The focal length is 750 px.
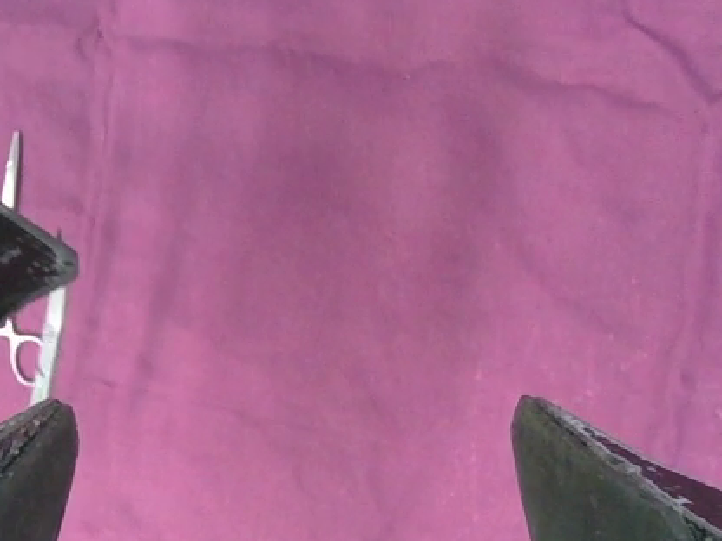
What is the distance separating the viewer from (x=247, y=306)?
0.383m

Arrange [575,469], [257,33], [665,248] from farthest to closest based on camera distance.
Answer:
[257,33] > [665,248] > [575,469]

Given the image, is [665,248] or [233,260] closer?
[665,248]

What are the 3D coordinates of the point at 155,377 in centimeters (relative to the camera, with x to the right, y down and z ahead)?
(-11.0, 5.7, 39.4)

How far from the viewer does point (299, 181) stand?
14.82 inches

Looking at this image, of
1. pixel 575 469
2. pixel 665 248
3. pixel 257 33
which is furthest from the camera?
pixel 257 33

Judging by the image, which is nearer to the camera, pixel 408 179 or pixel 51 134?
pixel 408 179

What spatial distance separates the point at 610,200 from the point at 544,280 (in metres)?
0.046

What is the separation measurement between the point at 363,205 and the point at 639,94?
0.134 meters

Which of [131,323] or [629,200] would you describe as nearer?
[629,200]

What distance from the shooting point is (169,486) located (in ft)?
1.289

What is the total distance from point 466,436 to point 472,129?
14.6cm

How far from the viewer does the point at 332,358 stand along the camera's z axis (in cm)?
37.4

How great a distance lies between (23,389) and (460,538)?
0.252 metres

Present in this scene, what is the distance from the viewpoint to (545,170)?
1.160ft

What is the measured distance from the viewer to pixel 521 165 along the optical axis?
1.166ft

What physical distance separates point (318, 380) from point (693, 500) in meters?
0.290

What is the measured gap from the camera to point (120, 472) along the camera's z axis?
398mm

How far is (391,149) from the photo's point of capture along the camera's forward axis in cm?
36.7

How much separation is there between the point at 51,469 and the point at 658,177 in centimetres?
29.6

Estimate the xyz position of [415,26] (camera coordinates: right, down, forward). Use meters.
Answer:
(0.025, -0.115, 0.364)

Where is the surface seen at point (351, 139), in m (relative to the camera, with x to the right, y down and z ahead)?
(-0.005, -0.064, 0.371)

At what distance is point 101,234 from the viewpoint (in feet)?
1.307
